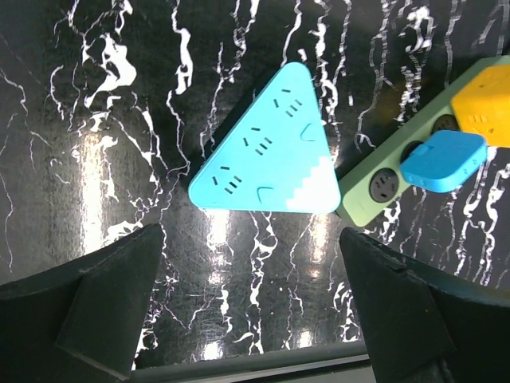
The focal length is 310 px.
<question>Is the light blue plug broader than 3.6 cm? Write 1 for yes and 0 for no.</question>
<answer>1</answer>
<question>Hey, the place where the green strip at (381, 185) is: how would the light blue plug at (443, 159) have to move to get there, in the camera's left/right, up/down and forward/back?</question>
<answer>left: 4.3 cm, down: 2.3 cm, forward: 3.5 cm</answer>
